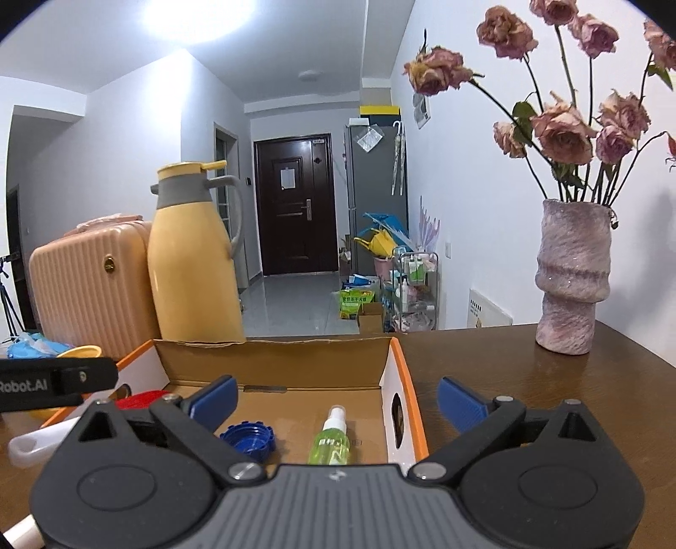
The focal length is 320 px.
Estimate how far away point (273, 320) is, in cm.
301.5
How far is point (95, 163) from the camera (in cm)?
224.3
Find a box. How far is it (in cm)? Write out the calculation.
Pixel: (369, 317)
Edge pixels: (356, 318), (382, 318)
Span in the image = 382 - 356 = 26 px
Physical span ≈ 17.9 cm
Distance from the camera = focal length · physical span / span in the image = 320 · 17.9 / 26 = 220.3 cm
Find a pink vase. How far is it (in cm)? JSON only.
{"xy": [573, 258], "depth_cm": 36.3}
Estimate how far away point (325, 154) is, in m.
4.29
